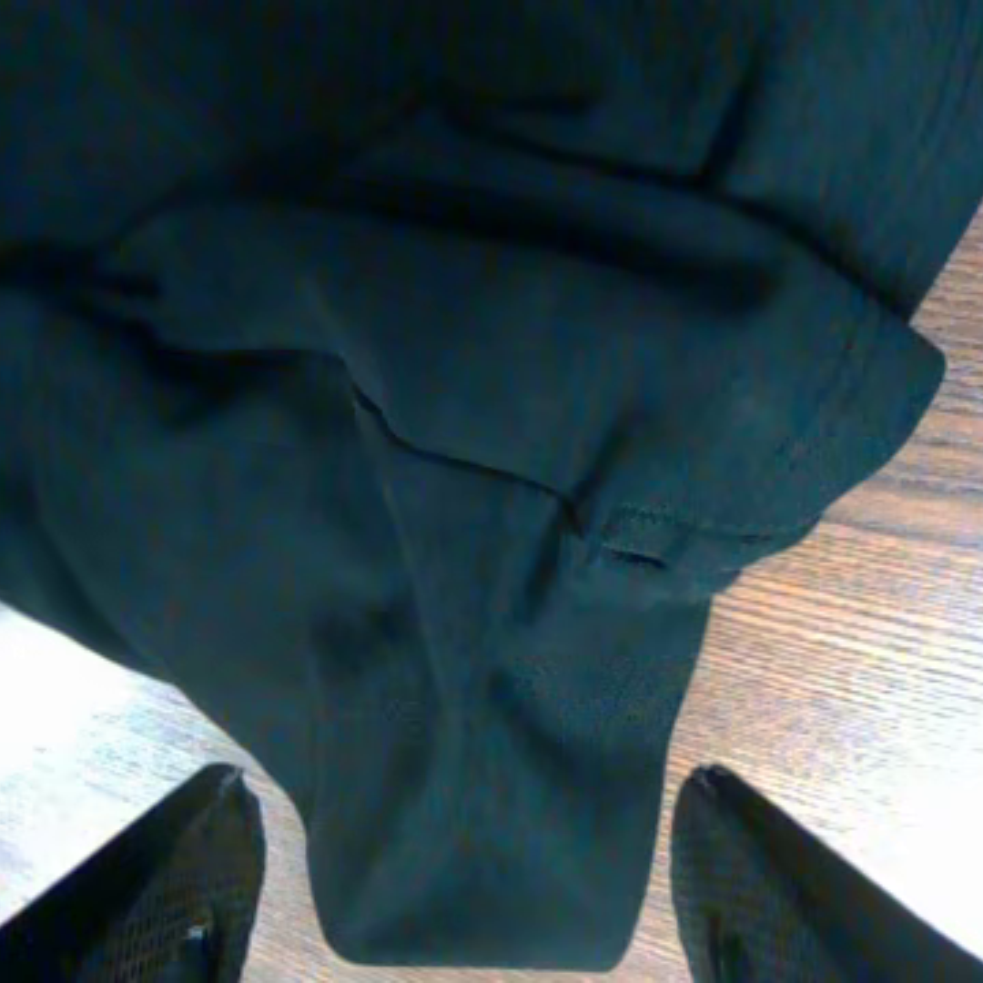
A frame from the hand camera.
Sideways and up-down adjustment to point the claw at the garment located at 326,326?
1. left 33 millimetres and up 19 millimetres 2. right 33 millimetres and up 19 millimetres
1.
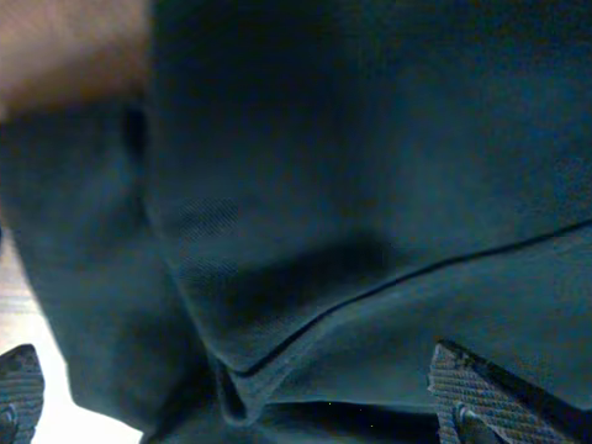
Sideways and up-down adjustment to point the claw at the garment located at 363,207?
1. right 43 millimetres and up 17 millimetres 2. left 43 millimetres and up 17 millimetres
1.
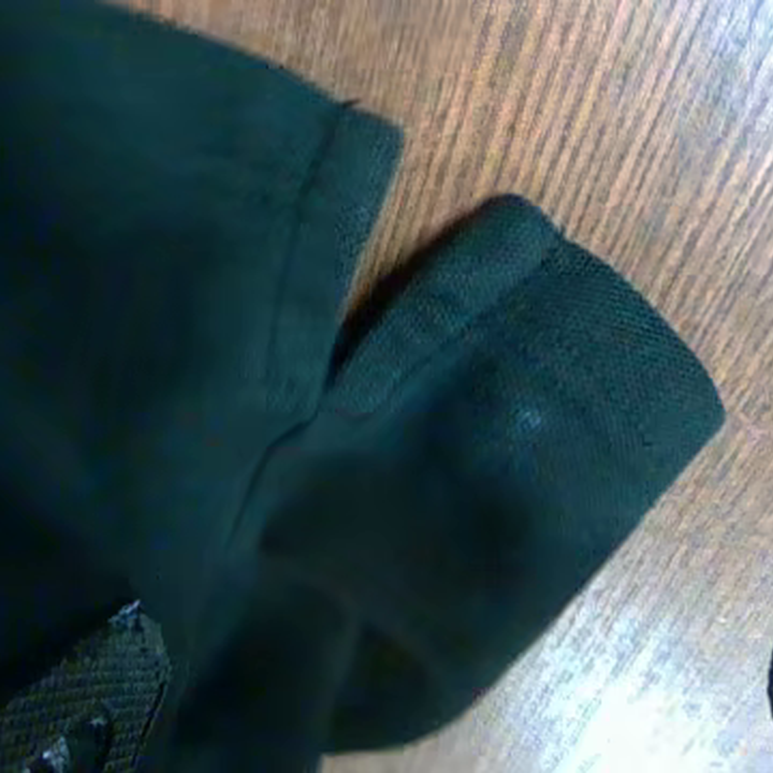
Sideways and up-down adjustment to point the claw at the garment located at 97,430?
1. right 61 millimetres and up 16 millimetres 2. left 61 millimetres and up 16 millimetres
2.
